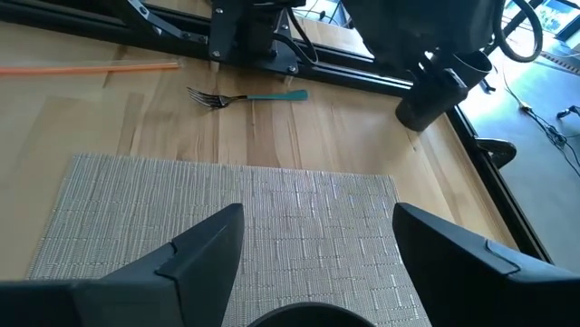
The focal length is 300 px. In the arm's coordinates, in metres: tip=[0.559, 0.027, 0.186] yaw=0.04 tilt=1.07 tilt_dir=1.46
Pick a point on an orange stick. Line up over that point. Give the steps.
Orange stick: pixel (91, 70)
Where the gripper would land: (247, 322)
Gap right in the picture ≈ -0.214 m
Gap up in the picture ≈ 0.245 m
Picture right, in the arm's axes = (cos(yaw), sin(yaw)) = (cos(0.04), sin(0.04)) = (0.999, 0.040)
Picture up, in the arm's axes = (-sin(yaw), cos(yaw)) = (-0.040, 0.999)
Move = gap right × picture right + gap up × picture up = -0.214 × (0.999, 0.040) + 0.245 × (-0.040, 0.999) = (-0.224, 0.236) m
New position = tip + move = (0.559, 0.027) + (-0.224, 0.236) = (0.335, 0.263) m
Distance to move = √((-0.224)² + 0.236²) = 0.325 m
Lined up to begin with (within 0.02 m)? 0.325 ≥ 0.02, so no
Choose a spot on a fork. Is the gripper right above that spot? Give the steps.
Fork: pixel (245, 96)
Where the gripper would land: (247, 322)
Gap right in the picture ≈ -0.035 m
Gap up in the picture ≈ 0.267 m
Picture right, in the arm's axes = (cos(yaw), sin(yaw)) = (cos(0.04), sin(0.04)) = (0.999, 0.040)
Picture up, in the arm's axes = (-sin(yaw), cos(yaw)) = (-0.040, 0.999)
Move = gap right × picture right + gap up × picture up = -0.035 × (0.999, 0.040) + 0.267 × (-0.040, 0.999) = (-0.046, 0.265) m
New position = tip + move = (0.559, 0.027) + (-0.046, 0.265) = (0.513, 0.292) m
Distance to move = √((-0.046)² + 0.265²) = 0.269 m
Lined up (within 0.02 m)? 0.269 ≥ 0.02, so no
